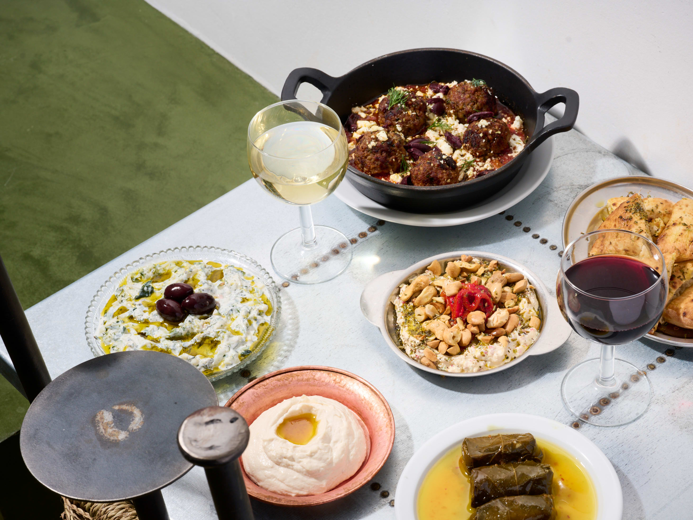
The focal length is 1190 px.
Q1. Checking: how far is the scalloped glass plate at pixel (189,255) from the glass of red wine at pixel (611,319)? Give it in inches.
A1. Around 14.4in.

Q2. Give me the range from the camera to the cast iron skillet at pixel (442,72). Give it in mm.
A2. Estimated at 1083mm.

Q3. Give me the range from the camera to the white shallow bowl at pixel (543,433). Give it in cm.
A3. I'd say 84.1cm.

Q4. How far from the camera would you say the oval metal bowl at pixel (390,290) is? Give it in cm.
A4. 92.3cm, roughly.

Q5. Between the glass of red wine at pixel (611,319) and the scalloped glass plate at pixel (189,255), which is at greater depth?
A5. I think the scalloped glass plate.

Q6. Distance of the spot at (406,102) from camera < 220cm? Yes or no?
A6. yes

